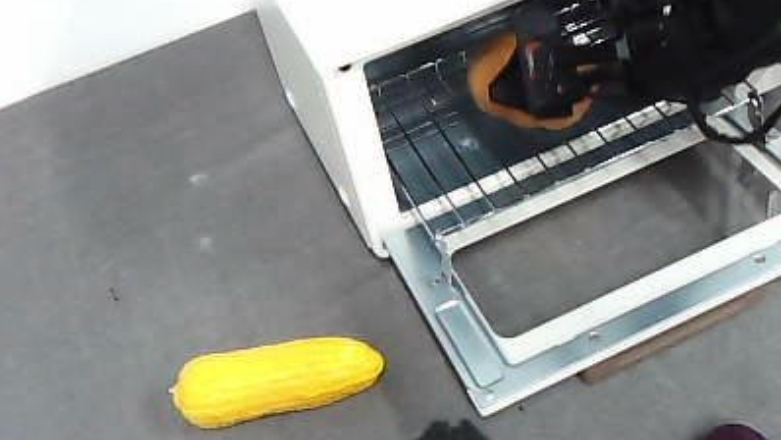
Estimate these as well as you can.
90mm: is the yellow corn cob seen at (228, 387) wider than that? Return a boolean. False
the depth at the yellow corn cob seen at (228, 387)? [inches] 22.3in
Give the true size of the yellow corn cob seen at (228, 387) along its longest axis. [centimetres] 13.5cm
